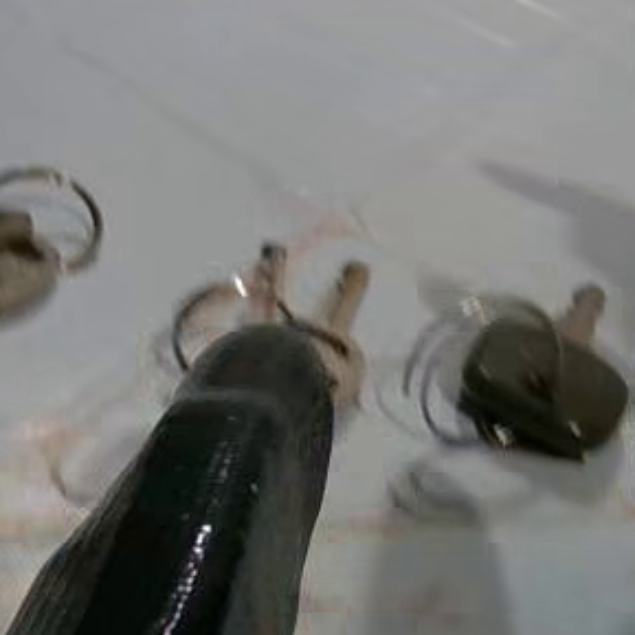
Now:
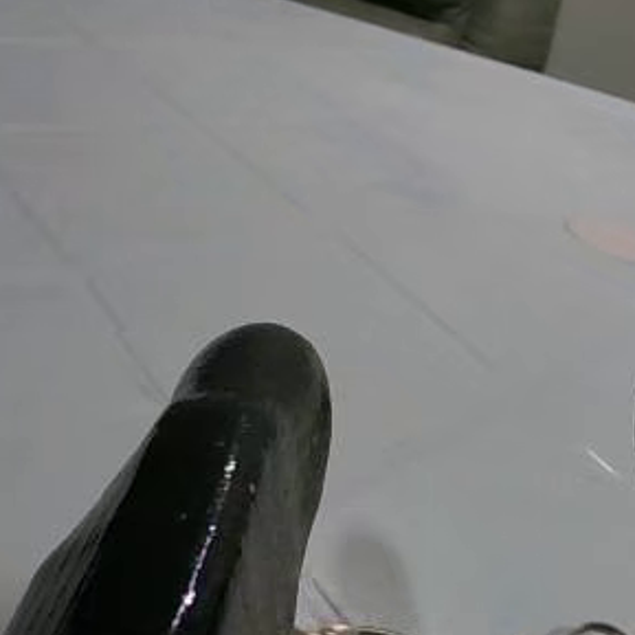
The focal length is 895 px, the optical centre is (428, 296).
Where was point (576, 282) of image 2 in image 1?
out of view
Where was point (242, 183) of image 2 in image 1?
out of view
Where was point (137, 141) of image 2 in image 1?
out of view
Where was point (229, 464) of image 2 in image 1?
on the gripper
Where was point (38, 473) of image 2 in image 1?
out of view
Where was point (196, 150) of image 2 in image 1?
out of view
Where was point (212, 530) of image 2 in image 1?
on the gripper
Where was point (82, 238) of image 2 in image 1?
out of view
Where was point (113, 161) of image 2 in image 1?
out of view
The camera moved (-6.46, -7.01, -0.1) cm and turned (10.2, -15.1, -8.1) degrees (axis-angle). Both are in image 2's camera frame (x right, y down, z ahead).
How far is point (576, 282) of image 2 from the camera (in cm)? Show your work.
In image 1: out of view, so can't triangulate
Depth by eye ≈ 38.8 cm
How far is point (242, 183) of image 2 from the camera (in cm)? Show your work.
In image 1: out of view, so can't triangulate
Depth by eye ≈ 37.0 cm
